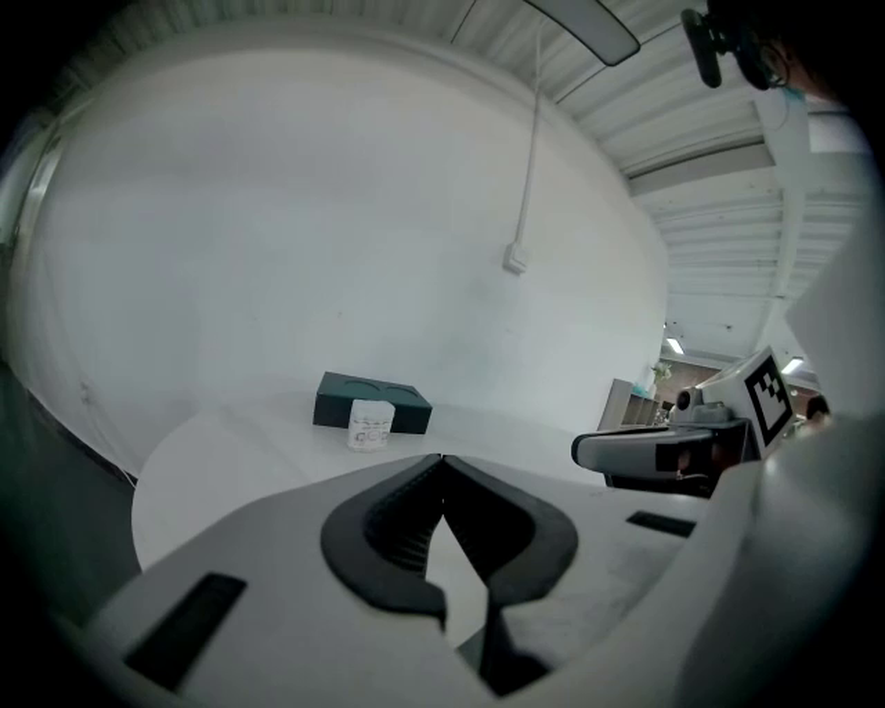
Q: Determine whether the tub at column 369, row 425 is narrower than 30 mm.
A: Nope
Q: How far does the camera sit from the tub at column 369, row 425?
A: The tub at column 369, row 425 sits about 0.320 m away.
